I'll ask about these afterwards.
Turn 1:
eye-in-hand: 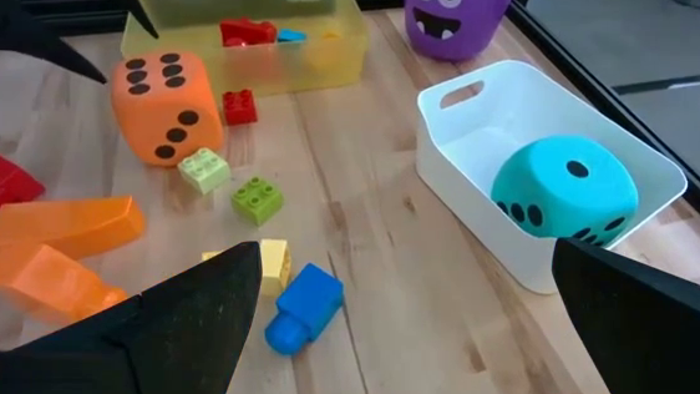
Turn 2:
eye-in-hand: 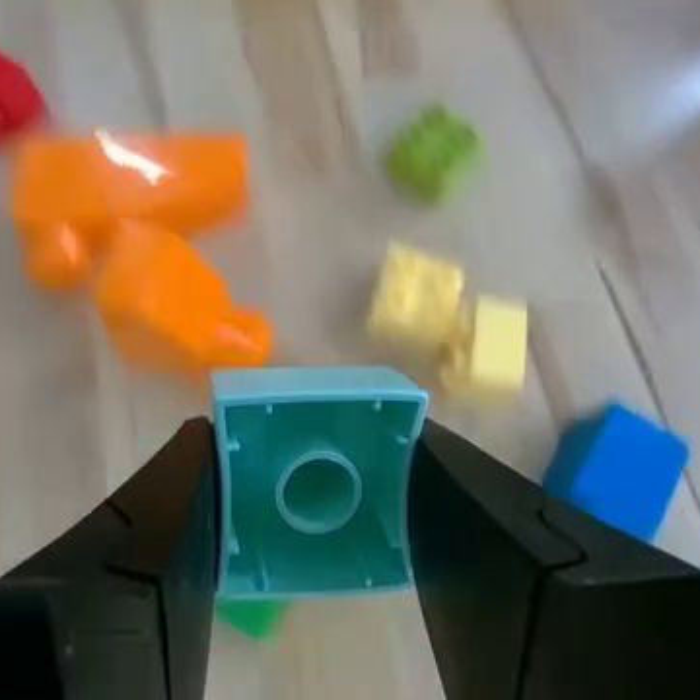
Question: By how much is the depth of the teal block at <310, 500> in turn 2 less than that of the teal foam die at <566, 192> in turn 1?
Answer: 19.3 cm

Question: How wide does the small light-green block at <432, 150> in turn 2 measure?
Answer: 4.0 cm

